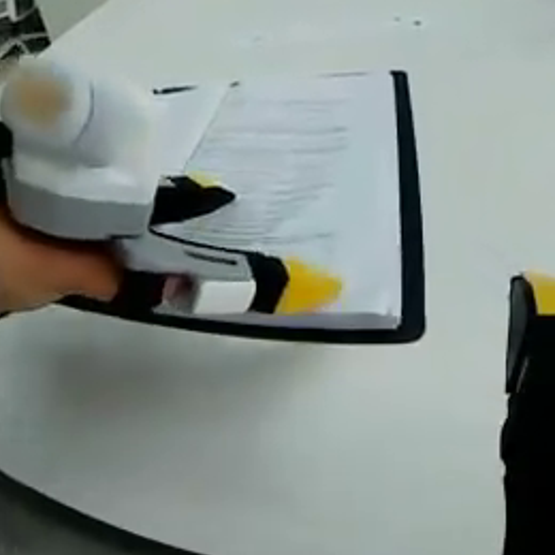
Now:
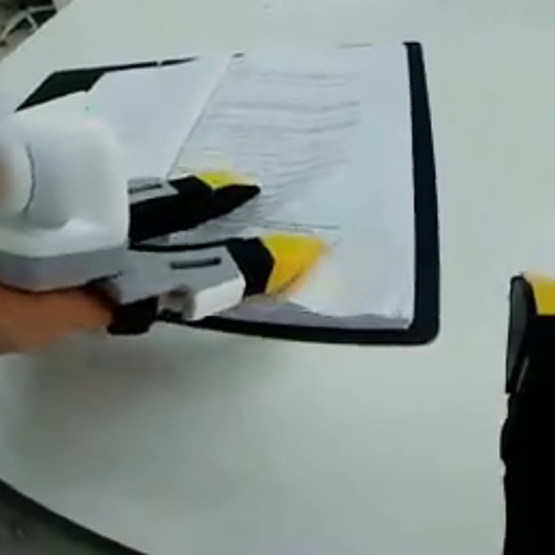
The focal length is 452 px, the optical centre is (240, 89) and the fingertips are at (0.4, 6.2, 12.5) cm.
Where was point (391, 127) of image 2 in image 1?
[379, 149]
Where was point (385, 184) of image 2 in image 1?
[372, 203]
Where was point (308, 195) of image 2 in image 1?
[302, 214]
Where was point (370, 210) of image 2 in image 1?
[360, 225]
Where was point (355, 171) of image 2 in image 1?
[345, 192]
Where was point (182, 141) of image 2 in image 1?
[185, 163]
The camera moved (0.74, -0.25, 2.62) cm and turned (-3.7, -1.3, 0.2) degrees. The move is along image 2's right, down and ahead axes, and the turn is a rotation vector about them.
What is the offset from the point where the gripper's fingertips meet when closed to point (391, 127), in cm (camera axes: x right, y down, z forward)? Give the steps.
Match in image 1: (379, 149)
Lens distortion: small
Corrected for the turn = (379, 149) rotated by (3.7, 1.3, -0.2) degrees = (390, 119)
Parallax in y = 119 - 127 = -8 px, too small to triangulate
Estimated depth ≈ 33.1 cm
Right of the camera ≈ 11.6 cm
Down from the camera ≈ 2.9 cm
Offset = (right, down, depth) - fingertips = (11.6, 2.9, 33.1) - (0.4, 6.2, 12.5) = (11.2, -3.3, 20.6) cm
Is that point where the fingertips would close? no
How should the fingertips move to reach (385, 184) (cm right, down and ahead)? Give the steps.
Match in image 1: (372, 203)
Lens distortion: too large to triangulate
Estimated depth ≈ 28.2 cm
Right of the camera ≈ 9.5 cm
Down from the camera ≈ 6.3 cm
Offset = (right, down, depth) - fingertips = (9.5, 6.3, 28.2) - (0.4, 6.2, 12.5) = (9.1, 0.1, 15.7) cm
Is that point where the fingertips would close? no
